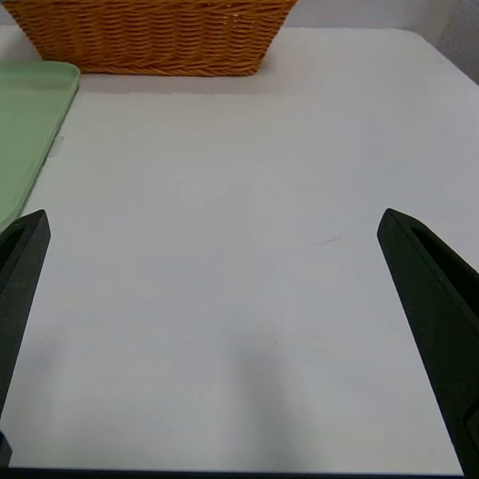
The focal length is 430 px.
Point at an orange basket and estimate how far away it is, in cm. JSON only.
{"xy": [137, 37], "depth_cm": 40.7}
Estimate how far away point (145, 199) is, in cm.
29.1
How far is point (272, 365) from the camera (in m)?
0.20
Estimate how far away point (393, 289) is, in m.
0.23
